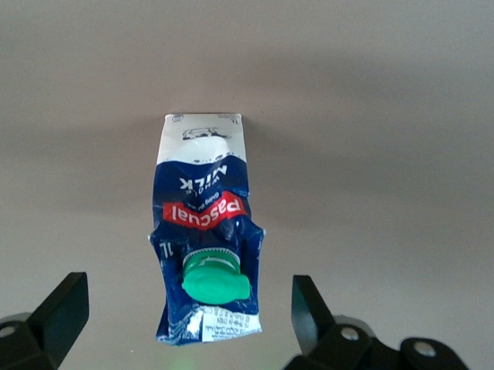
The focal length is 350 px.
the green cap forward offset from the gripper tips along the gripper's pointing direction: 0.5 inches.
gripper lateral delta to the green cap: 0.4 inches right.
